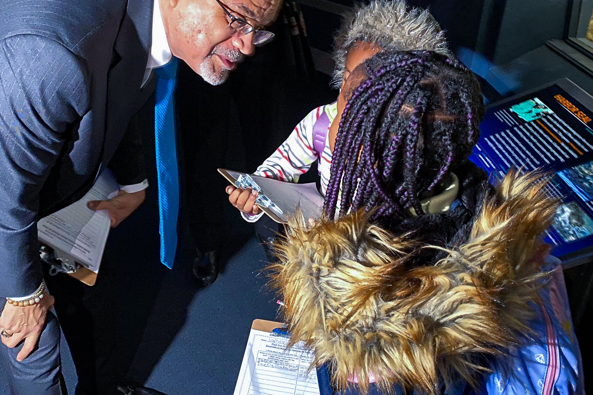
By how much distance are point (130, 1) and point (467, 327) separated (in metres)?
1.01

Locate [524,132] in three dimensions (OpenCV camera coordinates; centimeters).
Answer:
(82, -23, 212)

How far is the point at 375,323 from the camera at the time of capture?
3.30 feet

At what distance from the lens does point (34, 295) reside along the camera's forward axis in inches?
53.8

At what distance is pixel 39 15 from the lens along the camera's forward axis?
1.11 meters

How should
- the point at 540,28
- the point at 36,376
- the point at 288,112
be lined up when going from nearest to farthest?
the point at 36,376 < the point at 540,28 < the point at 288,112

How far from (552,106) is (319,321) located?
1564mm

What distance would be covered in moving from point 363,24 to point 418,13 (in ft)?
0.93

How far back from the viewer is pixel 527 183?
3.90 ft

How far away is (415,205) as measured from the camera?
1104mm

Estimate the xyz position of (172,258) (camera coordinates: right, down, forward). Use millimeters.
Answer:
(-454, 225, 2059)

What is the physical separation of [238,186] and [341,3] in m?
2.83

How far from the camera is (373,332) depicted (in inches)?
39.7

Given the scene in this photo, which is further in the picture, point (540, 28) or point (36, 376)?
point (540, 28)

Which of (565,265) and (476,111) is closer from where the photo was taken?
(476,111)

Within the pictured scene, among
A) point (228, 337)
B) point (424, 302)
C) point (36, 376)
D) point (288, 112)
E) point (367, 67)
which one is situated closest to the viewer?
point (424, 302)

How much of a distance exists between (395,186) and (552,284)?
0.54 metres

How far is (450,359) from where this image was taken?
42.0 inches

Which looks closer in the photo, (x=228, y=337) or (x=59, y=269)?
(x=59, y=269)

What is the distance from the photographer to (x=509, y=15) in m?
3.24

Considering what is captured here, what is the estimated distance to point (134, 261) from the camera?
9.01 ft

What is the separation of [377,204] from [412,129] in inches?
6.6

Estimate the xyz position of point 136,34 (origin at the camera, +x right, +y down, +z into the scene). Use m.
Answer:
(-0.37, -0.38, 1.33)
